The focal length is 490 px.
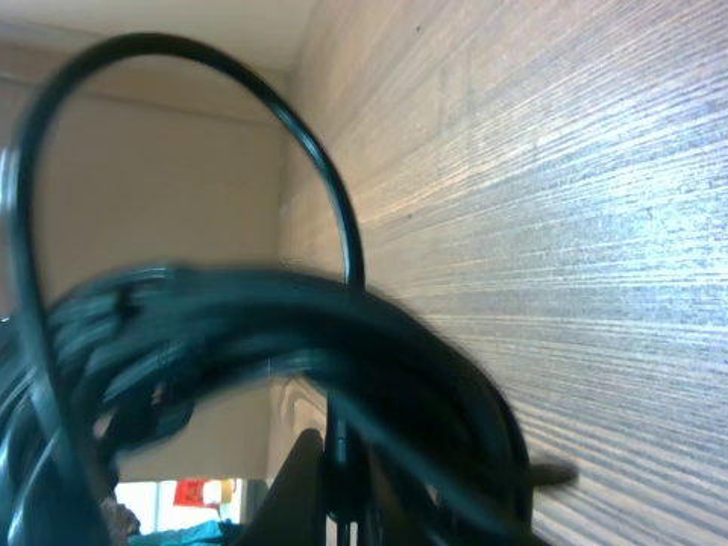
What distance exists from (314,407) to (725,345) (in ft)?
1.727

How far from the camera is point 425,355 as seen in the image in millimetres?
91

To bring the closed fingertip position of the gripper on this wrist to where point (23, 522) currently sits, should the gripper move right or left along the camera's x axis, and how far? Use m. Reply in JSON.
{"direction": "left", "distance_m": 0.053}

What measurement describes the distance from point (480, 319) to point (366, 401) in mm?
226

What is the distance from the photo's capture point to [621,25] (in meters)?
0.216

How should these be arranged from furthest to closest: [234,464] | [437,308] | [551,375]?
1. [234,464]
2. [437,308]
3. [551,375]

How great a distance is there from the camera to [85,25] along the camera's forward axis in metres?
0.807

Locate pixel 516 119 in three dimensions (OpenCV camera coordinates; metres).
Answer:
(0.086, -0.087, 0.281)

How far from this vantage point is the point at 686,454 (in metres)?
0.179

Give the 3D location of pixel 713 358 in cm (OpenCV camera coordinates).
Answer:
(12.0, 2.9, 17.2)

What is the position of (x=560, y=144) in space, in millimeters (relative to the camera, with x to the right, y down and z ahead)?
(97, -64, 247)

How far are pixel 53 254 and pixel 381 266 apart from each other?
2.146ft

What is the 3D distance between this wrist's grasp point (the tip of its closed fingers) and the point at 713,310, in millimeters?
148

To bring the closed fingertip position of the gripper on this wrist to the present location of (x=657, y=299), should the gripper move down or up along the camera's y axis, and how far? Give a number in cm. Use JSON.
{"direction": "up", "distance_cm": 2.4}

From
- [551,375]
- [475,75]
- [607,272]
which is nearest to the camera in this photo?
[607,272]

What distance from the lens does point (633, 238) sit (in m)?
0.205

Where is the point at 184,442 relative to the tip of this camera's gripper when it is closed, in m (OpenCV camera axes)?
(-0.317, 0.267, 0.769)

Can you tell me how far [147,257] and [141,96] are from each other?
0.288 metres

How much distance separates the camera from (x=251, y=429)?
2.962 ft

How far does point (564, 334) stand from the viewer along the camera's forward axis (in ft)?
0.775

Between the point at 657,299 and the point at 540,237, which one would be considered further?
the point at 540,237

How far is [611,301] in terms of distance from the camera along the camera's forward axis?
0.212m

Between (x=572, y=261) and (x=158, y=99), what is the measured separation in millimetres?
848

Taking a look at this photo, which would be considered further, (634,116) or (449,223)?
(449,223)

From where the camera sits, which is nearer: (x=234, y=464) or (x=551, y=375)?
(x=551, y=375)

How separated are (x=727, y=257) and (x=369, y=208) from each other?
34.7 cm

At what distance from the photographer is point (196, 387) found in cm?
8.8
